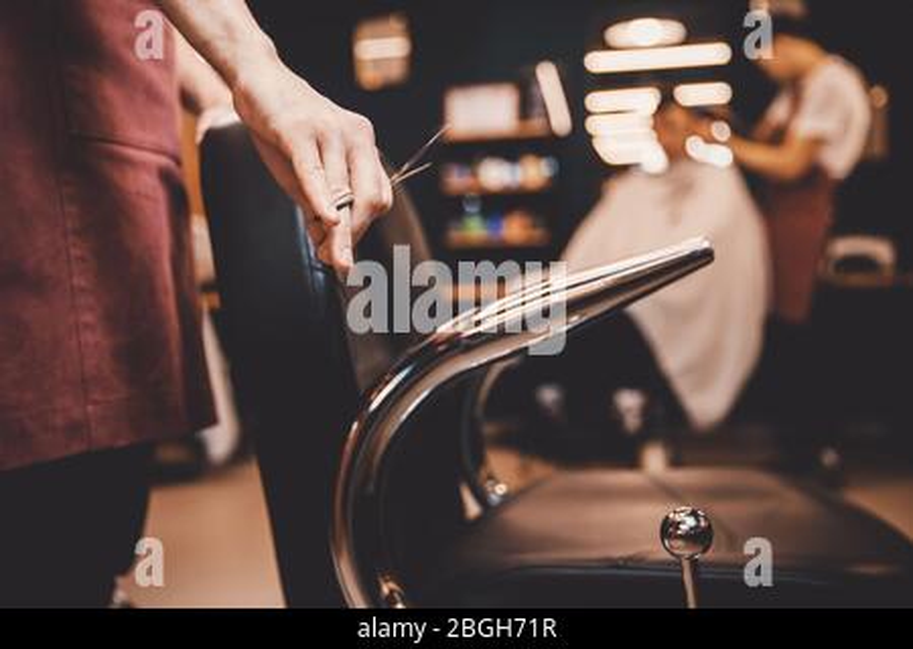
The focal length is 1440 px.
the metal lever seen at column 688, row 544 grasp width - 0.04 m.
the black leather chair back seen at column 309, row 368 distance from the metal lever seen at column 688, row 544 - 0.39 m.
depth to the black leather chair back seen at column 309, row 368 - 1.33 m.
